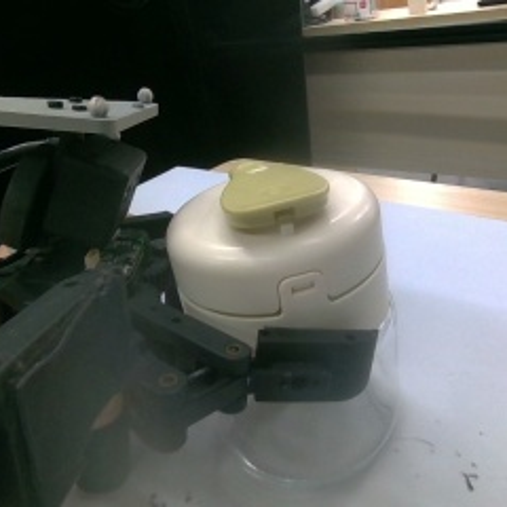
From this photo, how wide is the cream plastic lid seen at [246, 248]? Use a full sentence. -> The span of the cream plastic lid seen at [246, 248] from edge to edge is 7.2 centimeters.
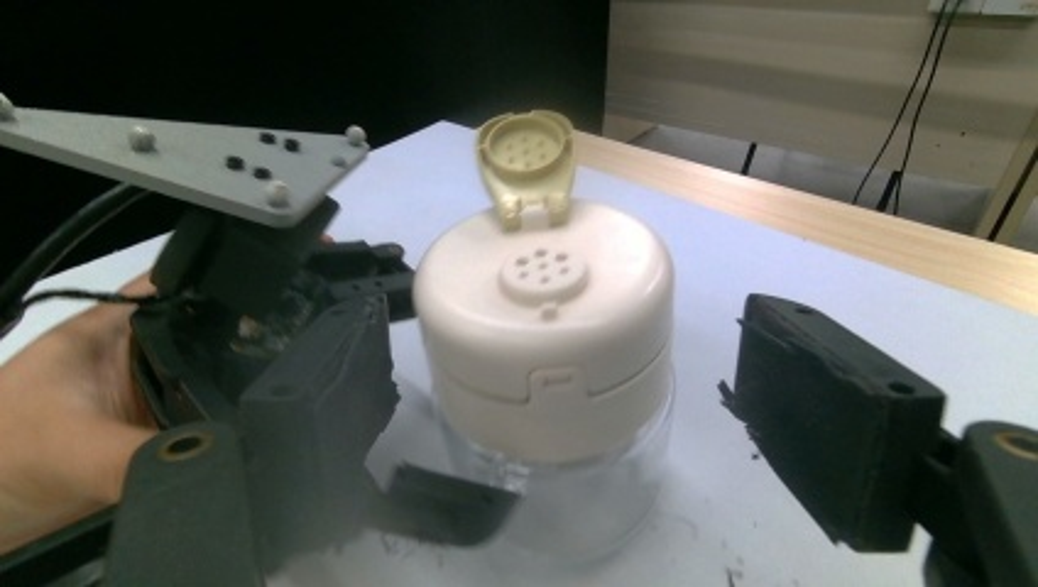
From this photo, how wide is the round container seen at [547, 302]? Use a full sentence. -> The span of the round container seen at [547, 302] from edge to edge is 7.1 centimeters.
